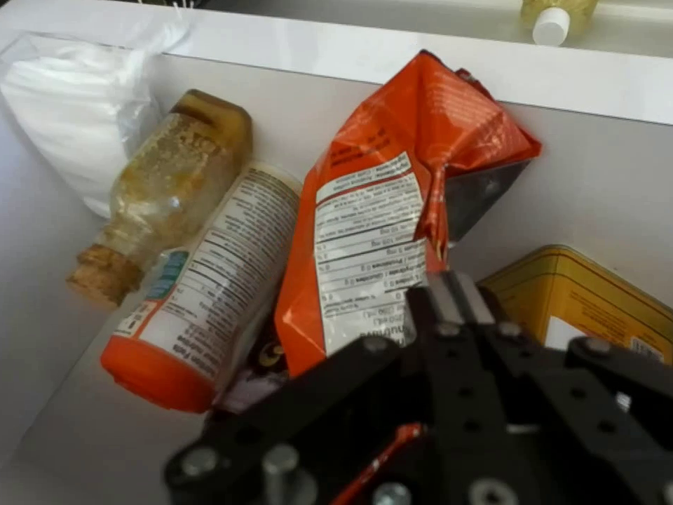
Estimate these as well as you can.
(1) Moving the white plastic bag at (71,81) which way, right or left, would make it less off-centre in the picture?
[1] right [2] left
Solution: [1] right
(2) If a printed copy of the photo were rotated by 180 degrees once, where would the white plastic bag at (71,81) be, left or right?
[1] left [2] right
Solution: [2] right
